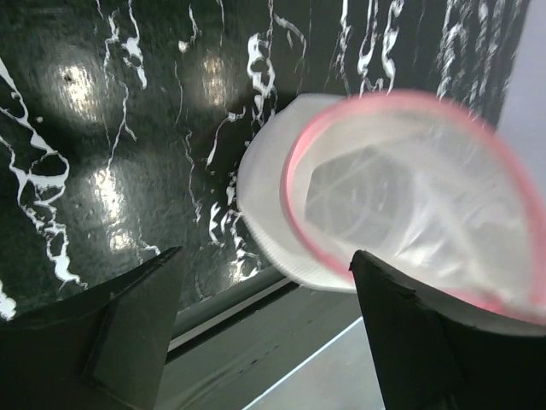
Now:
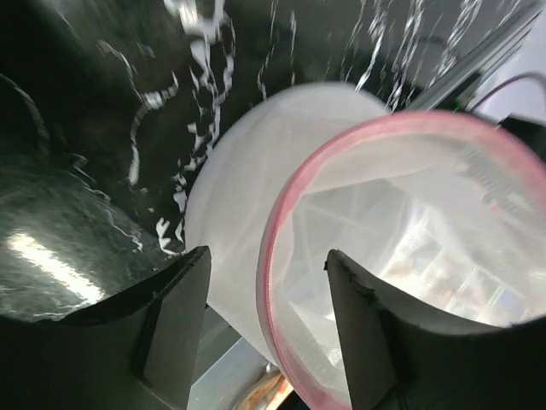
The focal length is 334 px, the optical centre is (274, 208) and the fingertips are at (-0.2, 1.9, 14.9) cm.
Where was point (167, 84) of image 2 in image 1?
[240, 111]
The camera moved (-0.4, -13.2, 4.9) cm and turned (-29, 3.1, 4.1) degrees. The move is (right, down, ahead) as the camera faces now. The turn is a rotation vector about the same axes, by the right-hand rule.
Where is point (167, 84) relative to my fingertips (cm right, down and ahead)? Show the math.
In image 1: (240, 111)
Lens distortion: small
With the camera's turn undone = (240, 111) rotated by (29, -3.1, -4.1) degrees = (188, -125)
Parallax in y = -125 − 84 = -209 px
Pixels from centre = -125 − 208 = -333 px
Depth = (focal length × move down − pixels from centre × move ahead) ÷ parallax = (334 × (-13.2) − (-333) × 4.9) ÷ (-209) = (-4408.8 − (-1631.7)) ÷ (-209) = -2777.1 ÷ (-209) = 13.3 cm
Right of the camera = (x − centre x) × depth ÷ focal length = (167 − 274) × 13.3 ÷ 334 = -4.3 cm
Down from the camera = (y − centre y) × depth ÷ focal length = (84 − 208) × 13.3 ÷ 334 = -4.9 cm
From the fingertips = (right, down, depth) − fingertips = (-4.3, -4.9, 13.3) − (-0.2, 1.9, 14.9) = (-4.1, -6.8, -1.6) cm
Between the fingers? no
